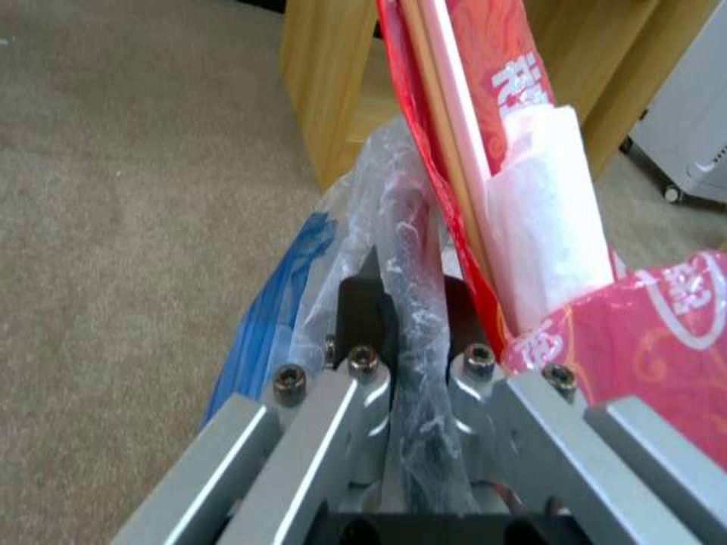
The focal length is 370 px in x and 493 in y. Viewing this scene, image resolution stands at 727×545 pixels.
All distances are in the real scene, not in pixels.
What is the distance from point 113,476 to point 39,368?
117 mm

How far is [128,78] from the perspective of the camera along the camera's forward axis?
639 millimetres

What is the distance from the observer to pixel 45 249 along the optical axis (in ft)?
1.366

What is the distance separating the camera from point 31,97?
53.5 centimetres

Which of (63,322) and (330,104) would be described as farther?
(330,104)

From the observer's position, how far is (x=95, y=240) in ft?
1.462

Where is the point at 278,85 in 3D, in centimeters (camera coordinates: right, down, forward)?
(-19.1, -30.8, 80.2)

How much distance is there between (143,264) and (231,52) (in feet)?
1.683

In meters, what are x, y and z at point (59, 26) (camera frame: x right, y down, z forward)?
(-0.553, -0.333, 0.648)

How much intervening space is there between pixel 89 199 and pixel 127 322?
0.543 feet

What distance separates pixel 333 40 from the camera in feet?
1.910

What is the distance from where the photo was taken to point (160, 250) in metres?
0.471

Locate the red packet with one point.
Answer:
[492, 69]

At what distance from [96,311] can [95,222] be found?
4.32 inches

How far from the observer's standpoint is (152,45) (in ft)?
2.363

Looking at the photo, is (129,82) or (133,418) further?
(129,82)

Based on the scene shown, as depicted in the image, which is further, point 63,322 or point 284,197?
point 284,197

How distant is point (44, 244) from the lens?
0.419m

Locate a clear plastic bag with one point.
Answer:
[413, 228]
